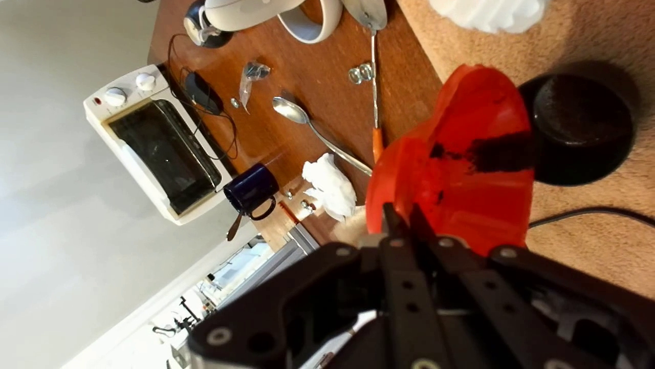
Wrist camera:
<question>Guess how far pixel (x=421, y=349) is from the lens. Measure in centimetres.</question>
<answer>7.3 cm</answer>
<question>How far away from the viewer does pixel (x=410, y=236) sit (centimetres)?</question>
<answer>13.5 cm</answer>
<question>Which is nearest the camera out of the red translucent bowl and pixel (x=30, y=246)?</question>
<answer>the red translucent bowl</answer>
